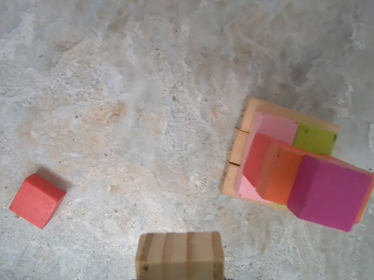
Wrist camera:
**how far apart the tan cube at pixel [181, 259] and the tower at pixel [297, 164]
(Unit: centimeters) Just the number.**
9.0

**Can you tell how far the red cube at pixel [37, 199] is from the camera? (Unit: centimeters) Just the number.**
20.1

**How far is the tan cube at pixel [181, 259] from me, looking through this camera? (Unit: centimeters) Just the number.**
8.2

